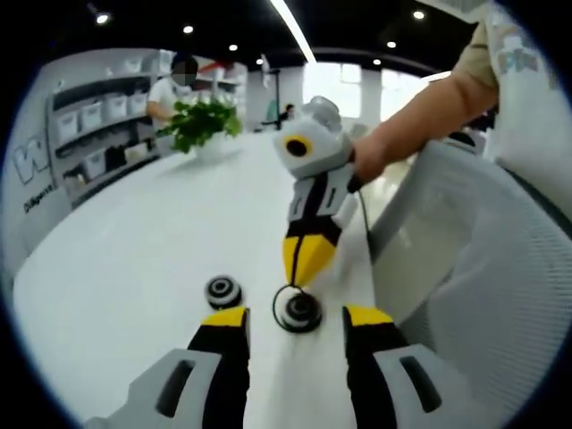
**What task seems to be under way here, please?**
Someone seems to be using a yellow-tipped gripper to handle a thin dark loop at one of the small round objects on the table.

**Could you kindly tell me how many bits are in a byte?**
Eight bits.

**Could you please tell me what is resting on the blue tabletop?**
The tabletop is actually white, and it holds a leafy green plant and some small round dark objects with light rings.

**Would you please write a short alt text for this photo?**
Wide-angle view past yellow-tipped gripper fingers of a hand-held gripper reaching toward a small ringed object on a white table.

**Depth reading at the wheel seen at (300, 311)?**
~17.0 cm.

